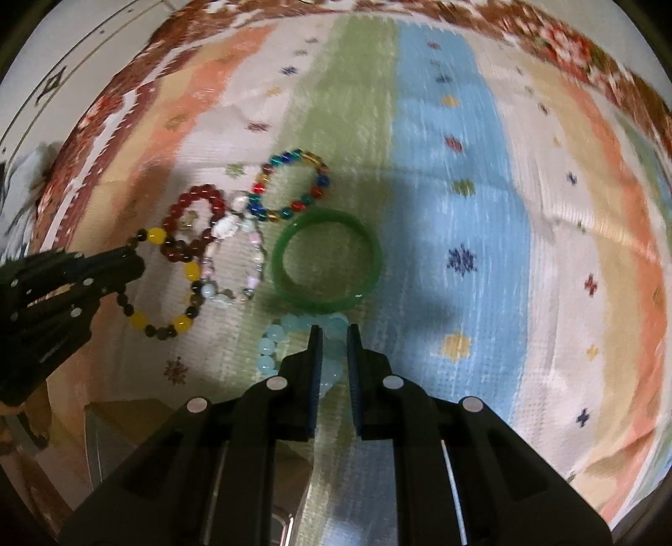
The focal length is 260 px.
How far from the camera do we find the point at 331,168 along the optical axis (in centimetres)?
19.7

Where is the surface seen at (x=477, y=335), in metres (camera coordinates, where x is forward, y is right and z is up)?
(0.150, 0.094, -0.042)

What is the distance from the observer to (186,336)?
0.17 metres

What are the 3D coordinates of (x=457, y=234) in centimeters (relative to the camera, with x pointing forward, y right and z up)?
(17.0, 8.8, 2.7)

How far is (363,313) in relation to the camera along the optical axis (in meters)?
0.16

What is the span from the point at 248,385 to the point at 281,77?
0.33 meters

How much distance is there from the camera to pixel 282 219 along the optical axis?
18.7 centimetres

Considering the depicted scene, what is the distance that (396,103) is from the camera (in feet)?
0.70

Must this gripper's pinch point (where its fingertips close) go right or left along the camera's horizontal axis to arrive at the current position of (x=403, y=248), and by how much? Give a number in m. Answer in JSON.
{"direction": "right", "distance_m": 0.045}

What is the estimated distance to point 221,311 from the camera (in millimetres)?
171

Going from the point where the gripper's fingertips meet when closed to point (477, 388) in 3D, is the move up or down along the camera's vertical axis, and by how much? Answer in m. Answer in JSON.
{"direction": "down", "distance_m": 0.040}

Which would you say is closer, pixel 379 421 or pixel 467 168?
pixel 379 421

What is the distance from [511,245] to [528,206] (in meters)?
0.05

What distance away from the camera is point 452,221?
0.17 metres

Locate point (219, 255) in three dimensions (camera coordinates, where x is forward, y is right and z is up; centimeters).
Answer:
(18.4, -9.0, 1.3)

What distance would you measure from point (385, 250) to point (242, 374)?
13.0 centimetres

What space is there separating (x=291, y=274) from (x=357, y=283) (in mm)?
45

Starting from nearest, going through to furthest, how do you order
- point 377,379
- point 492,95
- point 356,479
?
point 377,379 < point 356,479 < point 492,95

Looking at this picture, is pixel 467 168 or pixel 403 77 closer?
pixel 467 168

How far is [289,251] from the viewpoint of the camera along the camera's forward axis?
179mm

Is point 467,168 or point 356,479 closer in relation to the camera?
point 356,479

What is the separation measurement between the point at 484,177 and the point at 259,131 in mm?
212

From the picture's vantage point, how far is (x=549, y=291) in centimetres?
14.9

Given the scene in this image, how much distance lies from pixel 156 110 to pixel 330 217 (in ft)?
1.18

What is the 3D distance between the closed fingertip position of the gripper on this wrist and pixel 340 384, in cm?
4.1

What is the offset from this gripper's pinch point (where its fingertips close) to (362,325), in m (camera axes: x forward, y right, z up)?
(0.031, 0.016, 0.002)

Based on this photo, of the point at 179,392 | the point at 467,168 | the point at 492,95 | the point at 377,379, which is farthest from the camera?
the point at 492,95
